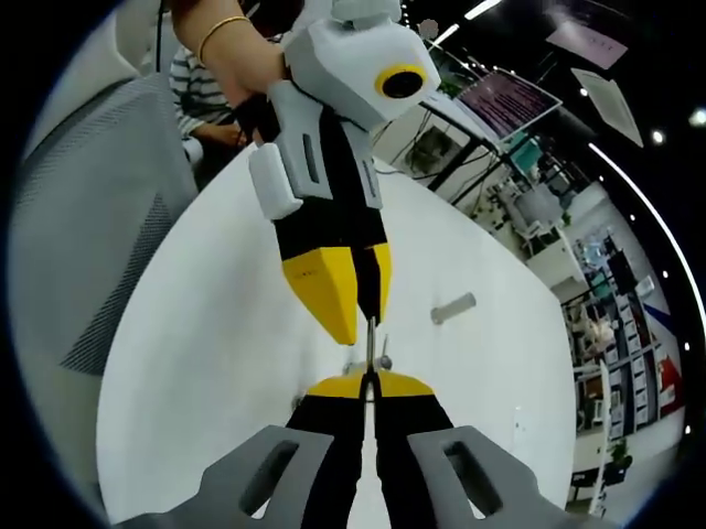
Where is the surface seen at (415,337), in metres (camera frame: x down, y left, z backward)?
(0.085, -0.063, -0.277)

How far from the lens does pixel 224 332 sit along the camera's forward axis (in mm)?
173

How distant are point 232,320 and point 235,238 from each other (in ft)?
0.291

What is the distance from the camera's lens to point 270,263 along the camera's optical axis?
9.00 inches

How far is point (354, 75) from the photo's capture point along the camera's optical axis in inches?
3.24

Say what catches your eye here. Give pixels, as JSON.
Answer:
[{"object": "cotter pin", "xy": [372, 347]}]

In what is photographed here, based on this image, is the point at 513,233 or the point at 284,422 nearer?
the point at 284,422

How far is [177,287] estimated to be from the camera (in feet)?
0.540

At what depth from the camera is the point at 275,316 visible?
20.6 cm

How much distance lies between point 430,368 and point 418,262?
0.158 meters

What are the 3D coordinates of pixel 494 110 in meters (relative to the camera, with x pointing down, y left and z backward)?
(-0.443, -0.363, -0.465)

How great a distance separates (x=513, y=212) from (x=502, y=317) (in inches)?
88.21

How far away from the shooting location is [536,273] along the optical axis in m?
2.665

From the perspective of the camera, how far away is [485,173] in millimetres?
1557

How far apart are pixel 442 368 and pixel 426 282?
127mm

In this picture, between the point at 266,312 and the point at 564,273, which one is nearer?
the point at 266,312

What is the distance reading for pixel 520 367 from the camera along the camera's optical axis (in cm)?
37.1

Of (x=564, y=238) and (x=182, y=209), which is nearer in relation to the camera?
(x=182, y=209)
